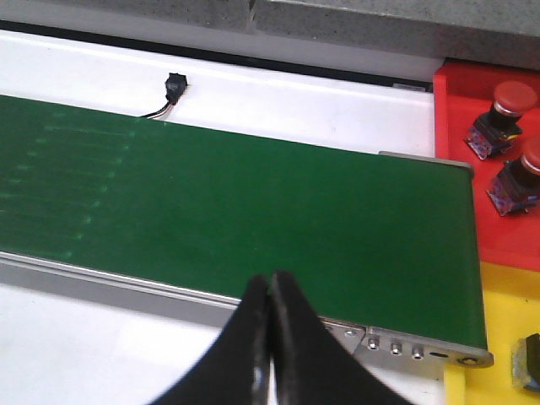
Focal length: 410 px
1. How far away is the red button @ 515,96 from the hand's fingertips? Give it in mm.
369
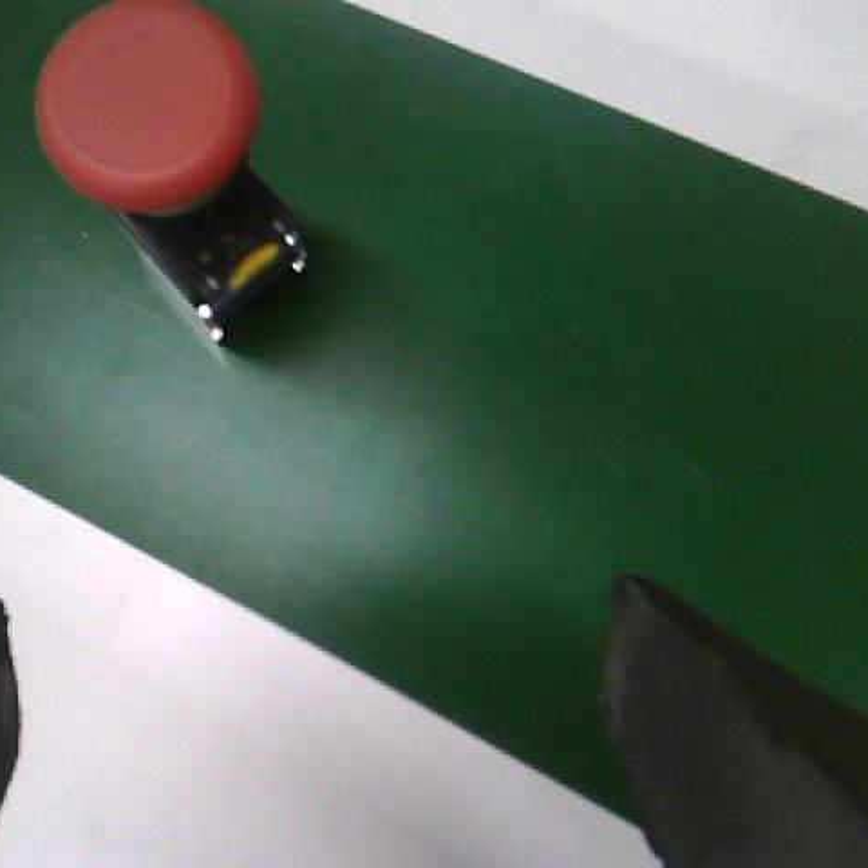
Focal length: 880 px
2. How far away is the red button @ 149,89 from the hand's fingertips? Give it in mm.
91
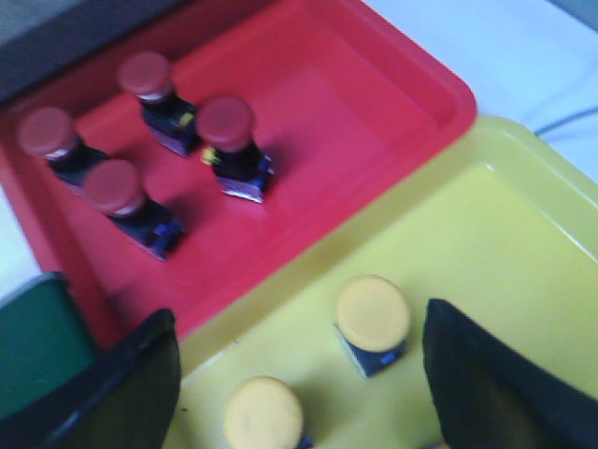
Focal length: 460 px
3. How far away is the yellow button @ 372,312 from the hand's fingertips? Give it in mm.
127
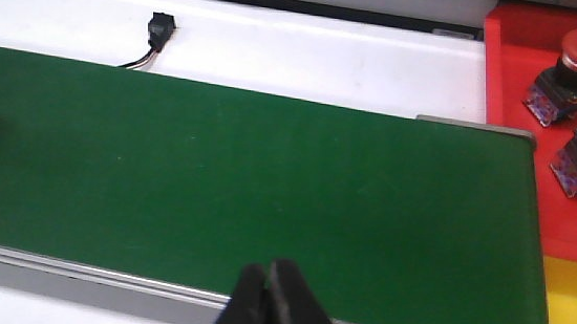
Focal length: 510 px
4. How far away is the red tray @ 525,33 from the hand's fingertips? Give it in mm.
449
